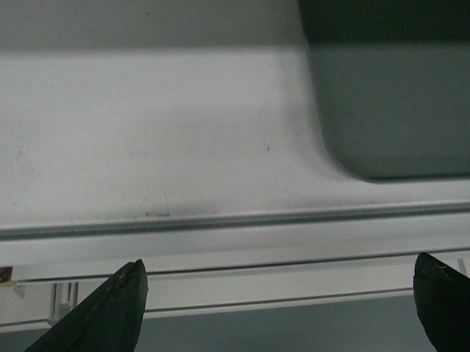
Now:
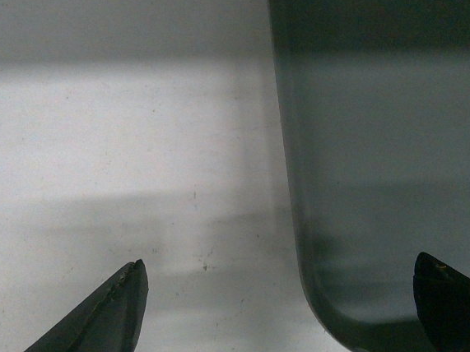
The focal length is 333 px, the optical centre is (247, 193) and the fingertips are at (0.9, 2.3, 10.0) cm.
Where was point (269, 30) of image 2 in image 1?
[301, 27]
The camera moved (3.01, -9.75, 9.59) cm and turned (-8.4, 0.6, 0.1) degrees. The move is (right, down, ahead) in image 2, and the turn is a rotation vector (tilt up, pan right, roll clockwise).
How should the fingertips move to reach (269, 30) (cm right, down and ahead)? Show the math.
In image 1: (301, 27)
Lens distortion: small
Corrected for the turn = (301, 27) rotated by (8.4, -0.6, -0.1) degrees = (302, -39)
Shift in y = -39 - 30 = -69 px
Pixels from centre = -39 - 193 = -232 px
Depth = (focal length * move down - pixels from centre * move ahead) / shift = (333 * (-9.75) - (-232) * 9.59) / (-69) = (-3246.75 - (-2224.88)) / (-69) = -1021.87 / (-69) = 14.8 cm
Right of the camera = (x - centre x) * depth / focal length = (269 - 247) * 14.8 / 333 = 1.0 cm
Down from the camera = (y - centre y) * depth / focal length = (30 - 193) * 14.8 / 333 = -7.2 cm
From the fingertips = (right, down, depth) - fingertips = (1.0, -7.2, 14.8) - (0.9, 2.3, 10.0) = (0.1, -9.5, 4.8) cm
Between the fingers? no
